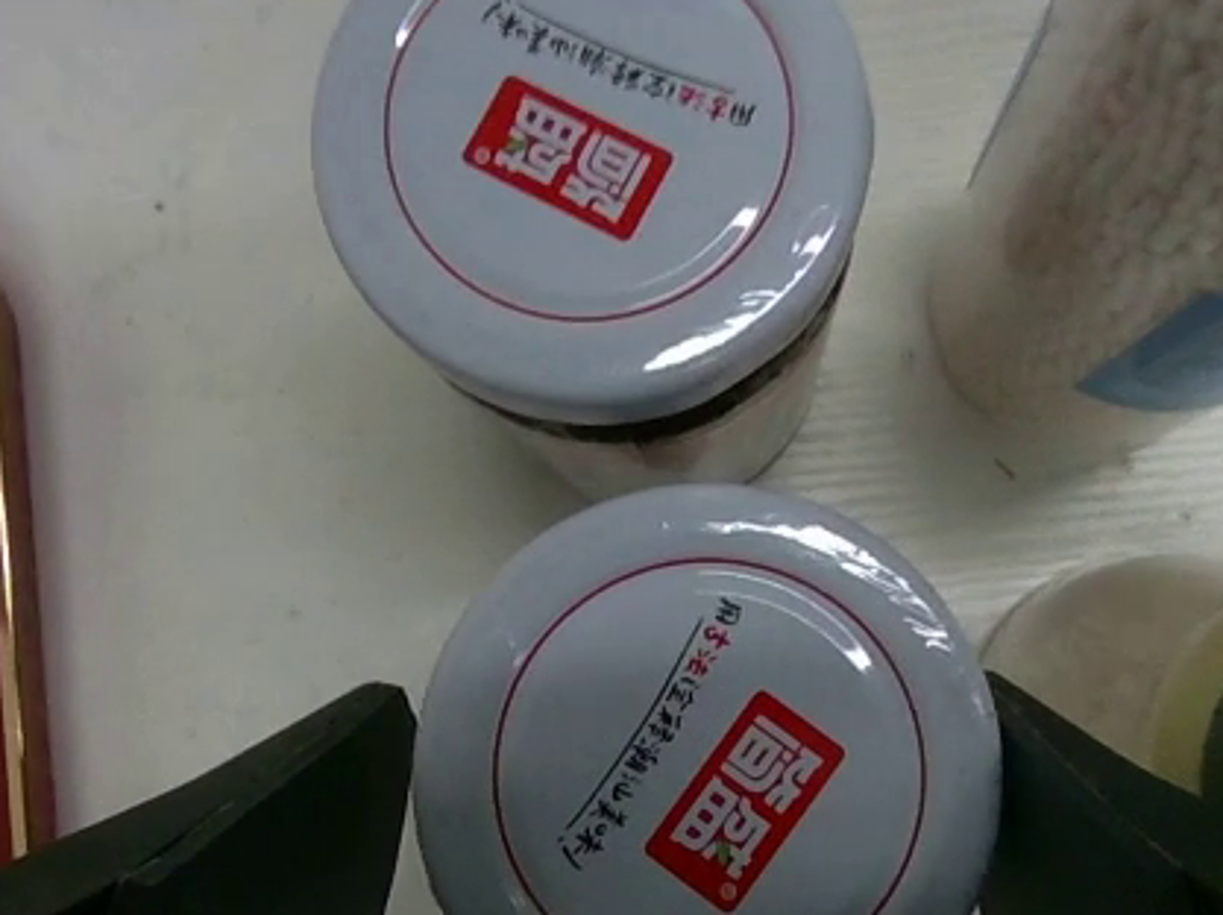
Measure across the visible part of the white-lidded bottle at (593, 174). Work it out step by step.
Actual size: about 6.0 cm
Edges: (317, 102), (850, 242)
Apparent size = sqrt((850 - 317)^2 + (242 - 102)^2) = 551 px
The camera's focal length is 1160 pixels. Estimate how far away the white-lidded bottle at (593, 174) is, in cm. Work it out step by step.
Depth = focal length * actual size / apparent size = 1160 * 6.0 / 551 = 12.6 cm
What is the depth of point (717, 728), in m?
0.113
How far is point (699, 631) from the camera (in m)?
0.115
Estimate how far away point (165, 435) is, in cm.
21.9
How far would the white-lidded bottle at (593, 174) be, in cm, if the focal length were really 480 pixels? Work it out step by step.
Depth = focal length * actual size / apparent size = 480 * 6.0 / 551 = 5.2 cm
